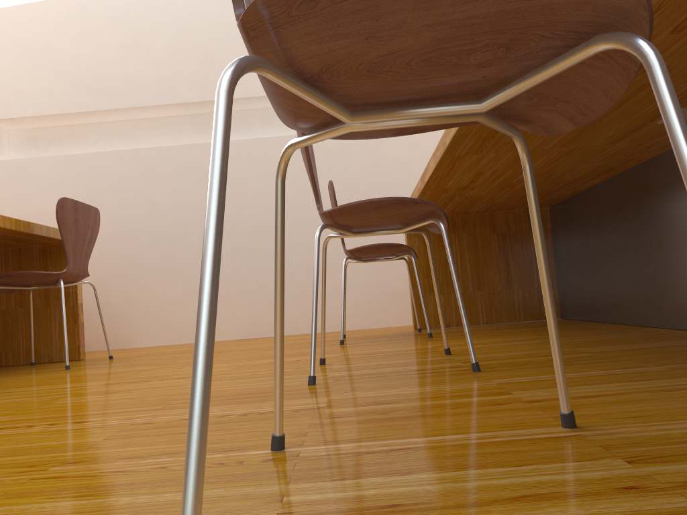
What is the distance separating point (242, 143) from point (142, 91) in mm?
704

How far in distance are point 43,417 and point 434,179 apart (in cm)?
136

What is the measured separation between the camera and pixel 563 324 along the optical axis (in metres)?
2.51

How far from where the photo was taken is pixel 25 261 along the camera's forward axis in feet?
9.28

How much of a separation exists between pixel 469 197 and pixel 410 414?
1688 mm

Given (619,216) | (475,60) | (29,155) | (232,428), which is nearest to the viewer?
(475,60)

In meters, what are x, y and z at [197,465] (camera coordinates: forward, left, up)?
(0.35, 0.09, -0.12)

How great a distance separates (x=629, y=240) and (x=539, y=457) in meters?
1.76

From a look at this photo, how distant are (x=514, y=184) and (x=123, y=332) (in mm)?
2480

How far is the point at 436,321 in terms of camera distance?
2949 millimetres

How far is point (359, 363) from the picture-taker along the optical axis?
1.65 meters

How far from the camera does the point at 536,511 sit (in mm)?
466

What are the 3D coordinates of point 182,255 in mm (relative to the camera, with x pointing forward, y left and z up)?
(3587, 973, 10)

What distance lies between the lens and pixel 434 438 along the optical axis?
0.73 meters

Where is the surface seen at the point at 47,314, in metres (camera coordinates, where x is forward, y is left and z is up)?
(2.81, 1.39, -0.27)

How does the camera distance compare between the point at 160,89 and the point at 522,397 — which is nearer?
the point at 522,397

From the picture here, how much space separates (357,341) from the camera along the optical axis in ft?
8.28

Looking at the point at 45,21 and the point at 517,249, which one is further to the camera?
the point at 45,21

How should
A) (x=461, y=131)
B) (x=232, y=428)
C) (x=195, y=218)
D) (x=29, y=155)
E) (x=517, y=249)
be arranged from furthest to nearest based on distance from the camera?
(x=29, y=155) → (x=195, y=218) → (x=517, y=249) → (x=461, y=131) → (x=232, y=428)

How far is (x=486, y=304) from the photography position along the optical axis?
2950 millimetres

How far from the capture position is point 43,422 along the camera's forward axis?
1.09 meters

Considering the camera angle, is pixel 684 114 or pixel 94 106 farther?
pixel 94 106

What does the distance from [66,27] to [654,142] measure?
3.47 meters
